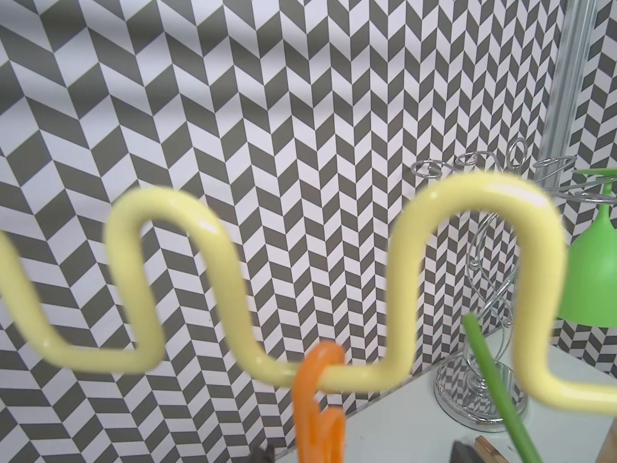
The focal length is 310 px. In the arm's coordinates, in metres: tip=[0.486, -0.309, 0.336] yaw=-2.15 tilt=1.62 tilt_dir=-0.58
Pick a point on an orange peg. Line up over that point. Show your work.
Orange peg: pixel (327, 455)
Where the gripper would land: (345, 452)
Gap right in the picture ≈ -0.004 m
Gap up in the picture ≈ -0.011 m
Picture right, in the arm's axes = (cos(yaw), sin(yaw)) = (cos(-2.15), sin(-2.15)) = (-0.547, -0.837)
Picture up, in the arm's axes = (-sin(yaw), cos(yaw)) = (0.837, -0.547)
Move = gap right × picture right + gap up × picture up = -0.004 × (-0.547, -0.837) + (-0.011) × (0.837, -0.547) = (-0.007, 0.009) m
Target = tip + move = (0.486, -0.309) + (-0.007, 0.009) = (0.479, -0.300) m
Distance to move = √((-0.007)² + 0.009²) = 0.011 m
Already lined up (within 0.02 m)? 0.011 < 0.02, so yes
